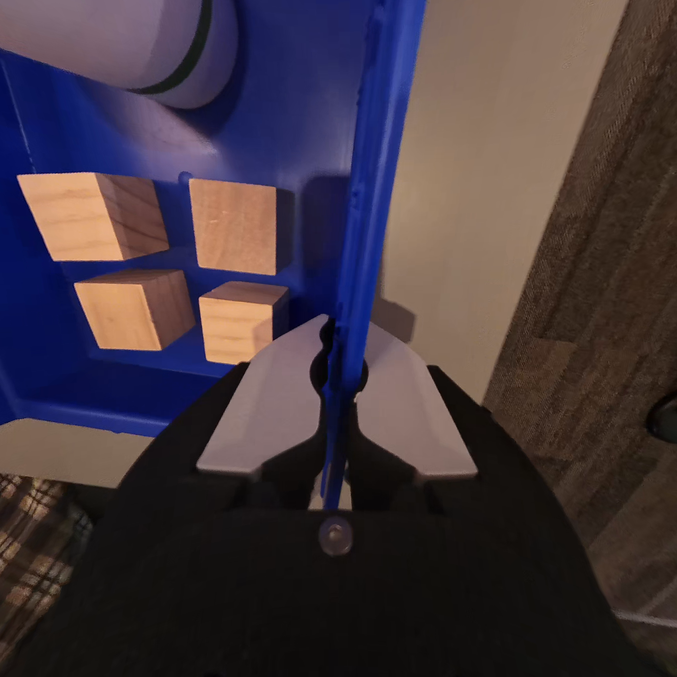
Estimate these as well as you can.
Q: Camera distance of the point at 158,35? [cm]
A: 9.5 centimeters from the camera.
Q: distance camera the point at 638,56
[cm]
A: About 65.1 centimeters.
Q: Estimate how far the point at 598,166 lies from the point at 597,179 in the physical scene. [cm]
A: I'd say 3.1 centimeters.
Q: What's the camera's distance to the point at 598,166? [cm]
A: Close to 74.2 centimeters.
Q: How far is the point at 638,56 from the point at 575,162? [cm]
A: That's roughly 21.7 centimeters.
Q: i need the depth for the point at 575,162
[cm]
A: Its depth is about 74.3 centimeters.
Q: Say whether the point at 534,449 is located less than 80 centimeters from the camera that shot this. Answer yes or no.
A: no
